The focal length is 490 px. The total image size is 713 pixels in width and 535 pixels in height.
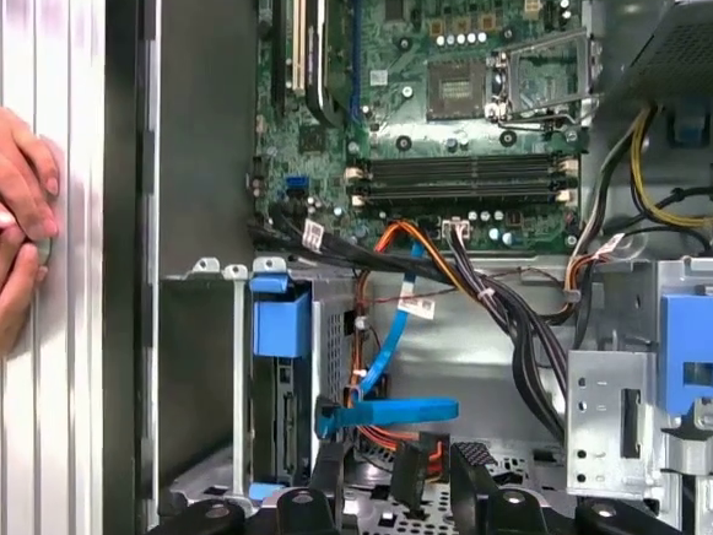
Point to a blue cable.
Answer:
(388, 409)

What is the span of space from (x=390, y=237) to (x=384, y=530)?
7.07 inches

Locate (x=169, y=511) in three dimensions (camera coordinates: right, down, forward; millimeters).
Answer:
(-91, 119, 237)

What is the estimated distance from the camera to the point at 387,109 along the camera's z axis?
1.218 feet

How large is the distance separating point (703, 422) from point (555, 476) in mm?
142

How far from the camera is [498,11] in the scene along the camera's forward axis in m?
0.35

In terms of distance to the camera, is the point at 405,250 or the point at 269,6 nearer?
the point at 405,250

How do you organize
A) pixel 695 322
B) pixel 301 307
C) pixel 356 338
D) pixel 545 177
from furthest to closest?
pixel 545 177
pixel 356 338
pixel 301 307
pixel 695 322

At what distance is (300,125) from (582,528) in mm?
341

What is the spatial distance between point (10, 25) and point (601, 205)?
0.56 m

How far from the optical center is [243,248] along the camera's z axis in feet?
1.24

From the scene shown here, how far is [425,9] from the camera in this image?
0.36m

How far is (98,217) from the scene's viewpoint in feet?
1.49

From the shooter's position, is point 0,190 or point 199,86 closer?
point 199,86

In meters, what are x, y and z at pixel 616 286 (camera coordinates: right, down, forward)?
(0.136, 0.010, 0.250)

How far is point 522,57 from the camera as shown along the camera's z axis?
1.132 ft

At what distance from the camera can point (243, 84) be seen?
37.4cm

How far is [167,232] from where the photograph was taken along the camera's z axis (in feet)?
0.84
